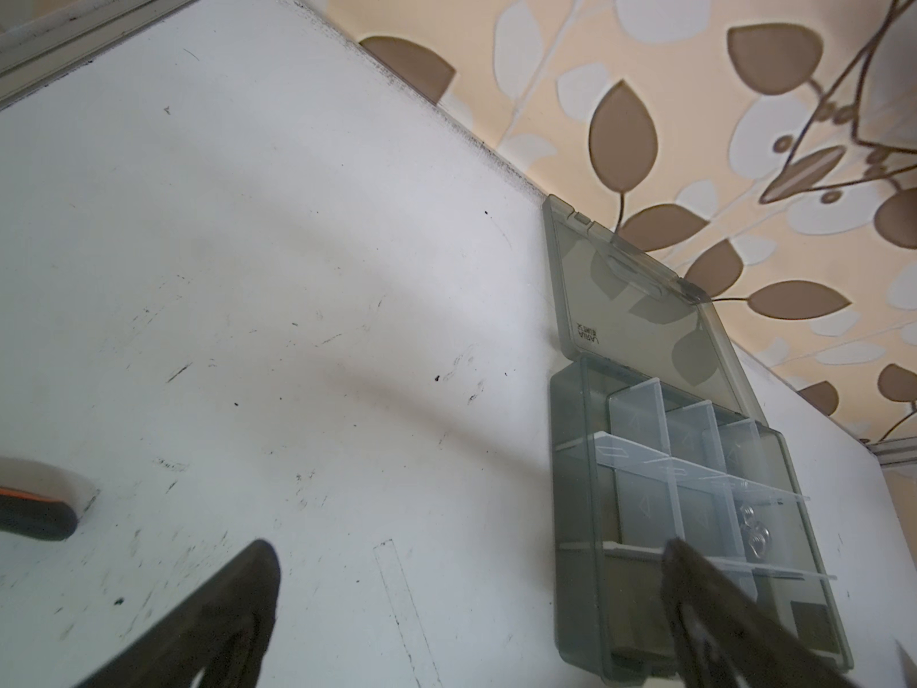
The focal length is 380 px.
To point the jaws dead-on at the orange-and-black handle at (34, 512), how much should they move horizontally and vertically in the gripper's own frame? 6.8in to the left; 1.4in down
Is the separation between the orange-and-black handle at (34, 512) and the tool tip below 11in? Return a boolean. true
